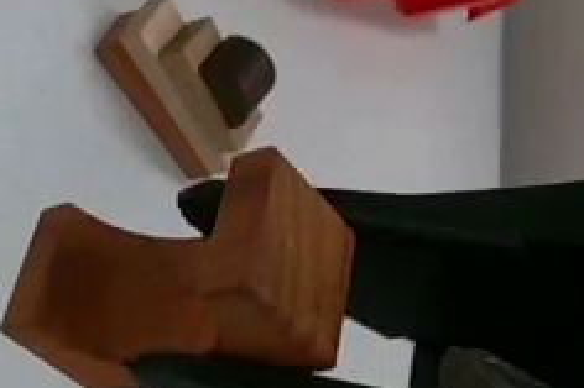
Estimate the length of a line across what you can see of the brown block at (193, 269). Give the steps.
Real span: about 6.3 cm
Endpoints: (13, 290), (353, 251)
Span in the image = sqrt((353 - 13)^2 + (290 - 251)^2) = 342 px
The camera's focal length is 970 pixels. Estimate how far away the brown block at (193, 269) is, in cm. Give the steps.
Distance = focal length * real span / span in the image = 970 * 6.3 / 342 = 17.9 cm
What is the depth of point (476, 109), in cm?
75.8
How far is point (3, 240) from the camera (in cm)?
41.4
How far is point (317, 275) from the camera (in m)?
0.171
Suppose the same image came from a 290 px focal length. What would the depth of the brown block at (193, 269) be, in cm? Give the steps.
Distance = focal length * real span / span in the image = 290 * 6.3 / 342 = 5.3 cm
